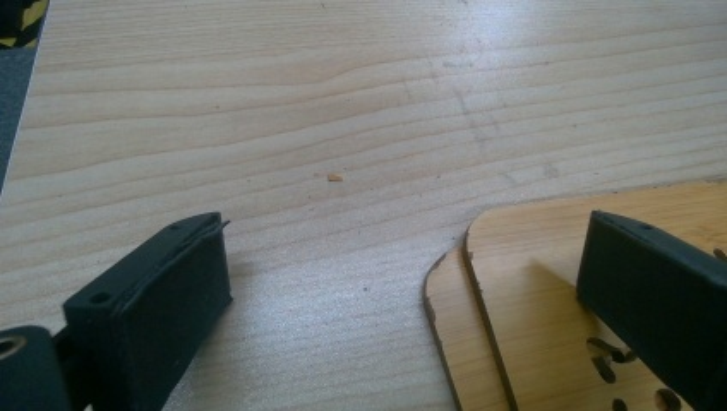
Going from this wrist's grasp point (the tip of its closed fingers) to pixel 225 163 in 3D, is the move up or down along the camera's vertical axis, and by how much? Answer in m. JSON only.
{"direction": "up", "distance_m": 0.021}

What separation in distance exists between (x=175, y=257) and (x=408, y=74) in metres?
0.11

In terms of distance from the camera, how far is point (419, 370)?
3.64 inches

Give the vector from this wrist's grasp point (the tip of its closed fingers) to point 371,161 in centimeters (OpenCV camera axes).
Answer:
(-0.7, -2.2, 0.8)

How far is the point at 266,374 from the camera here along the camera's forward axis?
8.9 cm

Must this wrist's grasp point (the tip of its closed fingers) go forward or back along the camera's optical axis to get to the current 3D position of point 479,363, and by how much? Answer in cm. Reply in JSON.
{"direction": "back", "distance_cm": 2.3}

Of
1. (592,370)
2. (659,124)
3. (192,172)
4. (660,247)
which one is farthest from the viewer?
(659,124)

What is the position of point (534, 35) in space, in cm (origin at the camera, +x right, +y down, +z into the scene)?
(7.4, -7.4, 16.0)

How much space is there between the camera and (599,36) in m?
0.16

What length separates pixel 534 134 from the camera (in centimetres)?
13.3

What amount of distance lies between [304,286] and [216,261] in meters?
0.03

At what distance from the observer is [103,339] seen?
54 mm

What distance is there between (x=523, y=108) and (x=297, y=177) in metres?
0.09

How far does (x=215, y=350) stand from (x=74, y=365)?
0.04m

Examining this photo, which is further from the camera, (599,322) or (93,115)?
(93,115)

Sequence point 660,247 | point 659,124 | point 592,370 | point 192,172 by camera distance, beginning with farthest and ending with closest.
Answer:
point 659,124 > point 192,172 > point 592,370 > point 660,247

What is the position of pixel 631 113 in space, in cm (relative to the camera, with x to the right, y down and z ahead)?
(10.3, -3.5, 14.2)

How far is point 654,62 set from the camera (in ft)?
0.52

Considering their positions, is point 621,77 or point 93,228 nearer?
point 93,228

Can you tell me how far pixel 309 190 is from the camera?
0.11m

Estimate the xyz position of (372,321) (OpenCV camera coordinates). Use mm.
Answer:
(2, 30, 97)

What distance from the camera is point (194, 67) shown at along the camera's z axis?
0.14 m

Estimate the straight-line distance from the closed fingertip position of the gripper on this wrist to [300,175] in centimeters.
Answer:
3.4

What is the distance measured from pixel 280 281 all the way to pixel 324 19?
11.2 cm

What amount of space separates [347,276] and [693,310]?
7.2 centimetres

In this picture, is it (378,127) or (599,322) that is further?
(378,127)

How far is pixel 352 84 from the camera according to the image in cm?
13.7
